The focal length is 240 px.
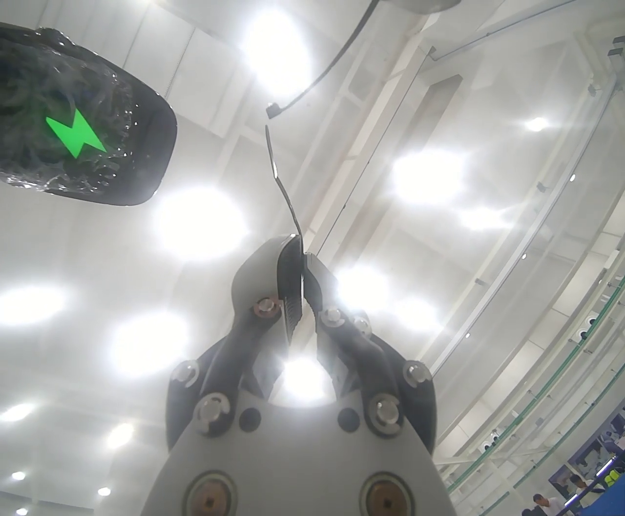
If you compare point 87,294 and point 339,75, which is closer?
point 87,294

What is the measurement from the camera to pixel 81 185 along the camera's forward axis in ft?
0.765

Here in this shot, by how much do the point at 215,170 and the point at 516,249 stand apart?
15.653 ft

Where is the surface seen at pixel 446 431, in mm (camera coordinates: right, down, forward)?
(2647, 3235, 4135)

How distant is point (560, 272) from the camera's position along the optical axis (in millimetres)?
3608

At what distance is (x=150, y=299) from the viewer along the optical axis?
375.6 centimetres

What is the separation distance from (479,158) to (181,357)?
639.4 centimetres

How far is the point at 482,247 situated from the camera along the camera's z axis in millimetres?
3684

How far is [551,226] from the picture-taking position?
3397 mm

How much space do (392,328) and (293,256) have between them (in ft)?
14.720

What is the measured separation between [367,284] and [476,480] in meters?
4.490

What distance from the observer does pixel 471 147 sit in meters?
3.891

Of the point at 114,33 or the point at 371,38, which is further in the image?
the point at 371,38

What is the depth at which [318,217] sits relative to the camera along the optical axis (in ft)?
16.289

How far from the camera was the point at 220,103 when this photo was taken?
3436 millimetres

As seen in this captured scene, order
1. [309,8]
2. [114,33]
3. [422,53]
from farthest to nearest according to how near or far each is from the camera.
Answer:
[422,53] > [309,8] > [114,33]

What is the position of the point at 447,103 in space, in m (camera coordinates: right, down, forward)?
(2.646, -2.841, 4.126)

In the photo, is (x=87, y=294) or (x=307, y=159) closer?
(x=87, y=294)

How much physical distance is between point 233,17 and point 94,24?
6.234 feet

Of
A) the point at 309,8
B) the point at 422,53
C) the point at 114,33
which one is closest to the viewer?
the point at 114,33

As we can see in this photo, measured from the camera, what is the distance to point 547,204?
10.457 ft

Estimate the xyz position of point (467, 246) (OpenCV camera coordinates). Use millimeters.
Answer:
(2716, -187, 3802)

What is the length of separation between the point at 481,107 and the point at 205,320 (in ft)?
20.637
